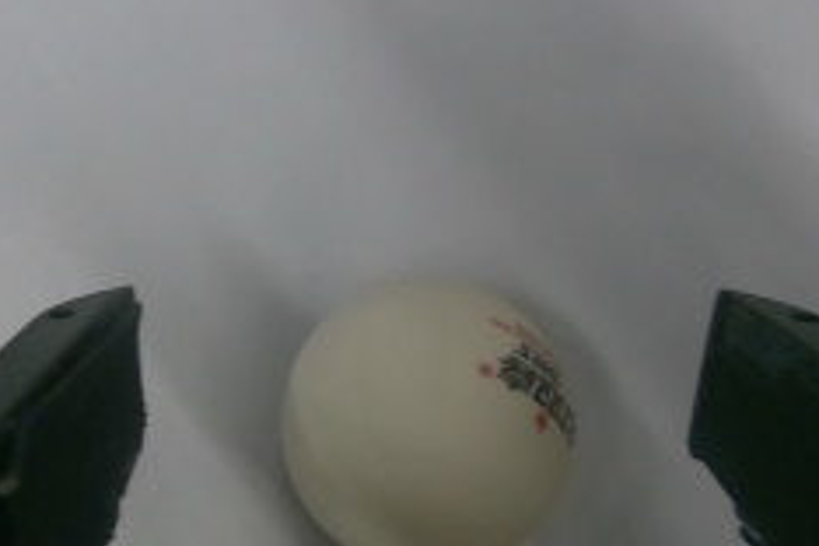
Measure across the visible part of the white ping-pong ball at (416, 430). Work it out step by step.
Actual span ≈ 3.8 cm
Edge pixels: (281, 430), (572, 430)
Span in the image = 572 - 281 = 291 px
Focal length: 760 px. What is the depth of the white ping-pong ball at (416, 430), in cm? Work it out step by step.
Depth = focal length · actual span / span in the image = 760 · 3.8 / 291 = 9.9 cm
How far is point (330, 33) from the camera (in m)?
0.134
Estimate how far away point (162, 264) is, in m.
0.132
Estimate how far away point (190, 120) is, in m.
0.133
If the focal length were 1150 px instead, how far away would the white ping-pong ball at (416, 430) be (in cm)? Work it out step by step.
Depth = focal length · actual span / span in the image = 1150 · 3.8 / 291 = 15.0 cm
